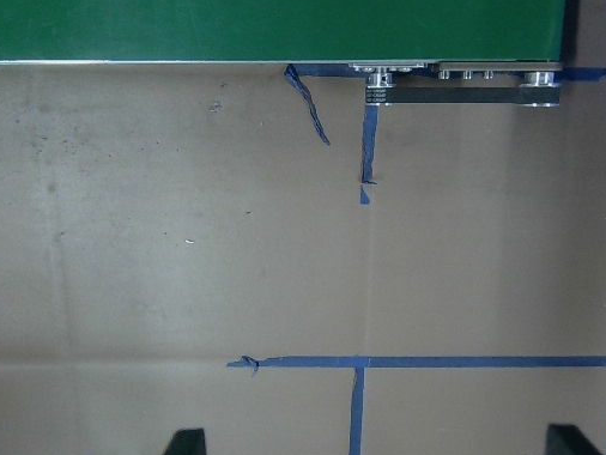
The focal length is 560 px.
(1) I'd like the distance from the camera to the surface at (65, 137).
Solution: 43.3cm.
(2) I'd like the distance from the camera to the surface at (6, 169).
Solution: 44.0cm.
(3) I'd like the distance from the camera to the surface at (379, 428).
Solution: 48.9cm.
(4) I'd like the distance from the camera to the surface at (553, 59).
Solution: 34.4cm.
